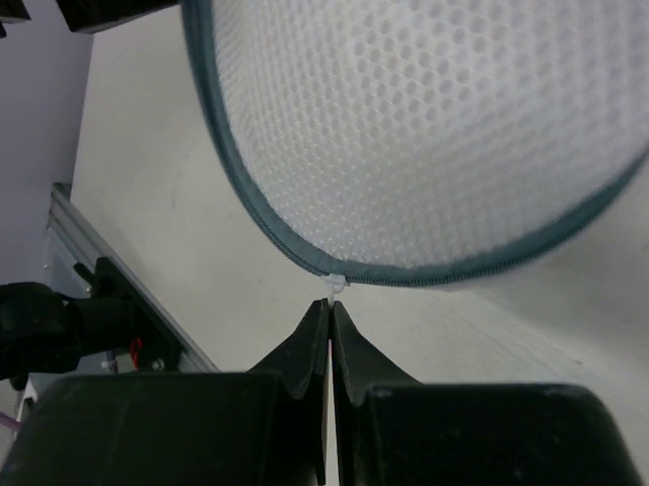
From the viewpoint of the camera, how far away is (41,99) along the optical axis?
0.554 m

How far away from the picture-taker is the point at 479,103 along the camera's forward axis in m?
0.102

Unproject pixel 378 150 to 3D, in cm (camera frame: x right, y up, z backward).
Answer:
(1.3, 2.9, -11.6)

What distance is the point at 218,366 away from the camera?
1.301ft

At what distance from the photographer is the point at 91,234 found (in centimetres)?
54.9

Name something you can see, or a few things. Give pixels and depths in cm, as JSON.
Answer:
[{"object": "dark blue-grey zipper", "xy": [407, 279], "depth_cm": 12.7}]

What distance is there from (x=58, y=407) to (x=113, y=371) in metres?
0.576

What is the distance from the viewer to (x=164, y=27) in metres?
0.420

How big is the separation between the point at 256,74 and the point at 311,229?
0.055 meters

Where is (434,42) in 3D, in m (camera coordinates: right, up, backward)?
(0.027, 0.054, -0.103)

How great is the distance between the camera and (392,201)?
0.396 feet

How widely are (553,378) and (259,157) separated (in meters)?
0.192

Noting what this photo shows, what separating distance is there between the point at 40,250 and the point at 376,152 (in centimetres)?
73.3

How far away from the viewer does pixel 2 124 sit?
537 mm

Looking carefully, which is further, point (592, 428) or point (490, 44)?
point (490, 44)

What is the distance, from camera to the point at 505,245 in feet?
0.368

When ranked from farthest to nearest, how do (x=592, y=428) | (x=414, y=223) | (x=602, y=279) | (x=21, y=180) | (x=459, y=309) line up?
(x=21, y=180)
(x=459, y=309)
(x=602, y=279)
(x=414, y=223)
(x=592, y=428)

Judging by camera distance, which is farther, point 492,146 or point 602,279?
point 602,279
